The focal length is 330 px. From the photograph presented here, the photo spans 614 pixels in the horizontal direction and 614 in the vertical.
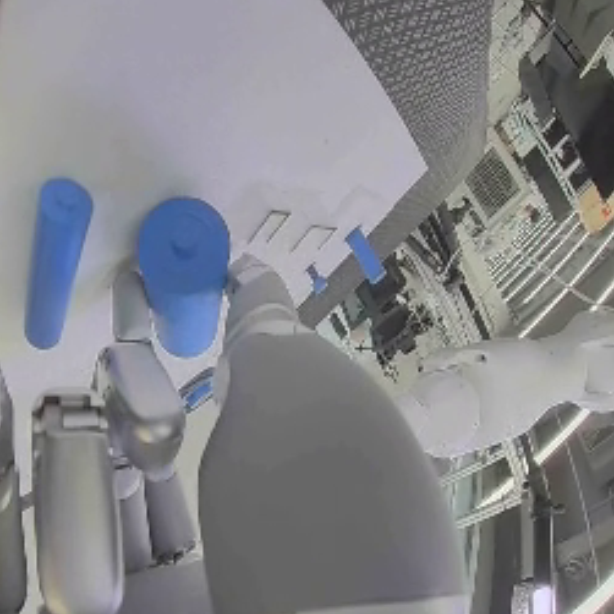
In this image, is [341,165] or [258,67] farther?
[341,165]

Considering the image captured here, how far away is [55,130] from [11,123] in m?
0.012

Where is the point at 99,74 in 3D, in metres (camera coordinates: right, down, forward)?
(-0.047, -0.049, 0.064)

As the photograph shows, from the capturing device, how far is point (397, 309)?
6.133ft

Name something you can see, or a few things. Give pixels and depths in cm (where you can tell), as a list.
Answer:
- short blue cylinder (184, 270)
- board (157, 1): 6.4 cm

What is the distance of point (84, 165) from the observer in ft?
0.252

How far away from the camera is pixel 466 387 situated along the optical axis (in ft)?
1.304

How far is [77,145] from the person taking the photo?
2.80 inches

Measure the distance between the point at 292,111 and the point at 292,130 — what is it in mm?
10

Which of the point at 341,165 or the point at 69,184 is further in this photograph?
the point at 341,165

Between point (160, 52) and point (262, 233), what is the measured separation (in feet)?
0.360

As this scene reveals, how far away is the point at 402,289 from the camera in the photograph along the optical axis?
1.833m

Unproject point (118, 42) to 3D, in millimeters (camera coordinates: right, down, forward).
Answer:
(-41, -54, 63)

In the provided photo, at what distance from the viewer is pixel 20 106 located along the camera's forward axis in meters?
0.053

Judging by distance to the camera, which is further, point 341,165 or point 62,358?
point 341,165

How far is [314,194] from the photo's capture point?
0.652ft

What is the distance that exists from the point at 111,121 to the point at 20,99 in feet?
0.085

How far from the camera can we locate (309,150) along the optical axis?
0.160 m
